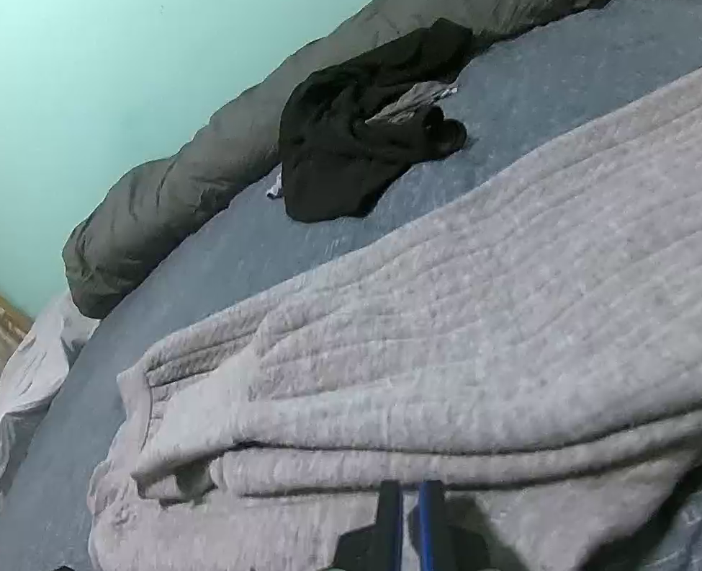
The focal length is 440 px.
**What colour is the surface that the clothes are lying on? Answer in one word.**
Blue

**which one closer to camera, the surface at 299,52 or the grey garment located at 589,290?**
the grey garment located at 589,290

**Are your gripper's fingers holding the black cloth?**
No, they aren't

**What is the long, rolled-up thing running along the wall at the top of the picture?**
A bunched-up dark grey blanket

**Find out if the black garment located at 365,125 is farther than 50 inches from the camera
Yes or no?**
no

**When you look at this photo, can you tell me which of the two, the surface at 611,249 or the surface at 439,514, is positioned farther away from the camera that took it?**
the surface at 611,249

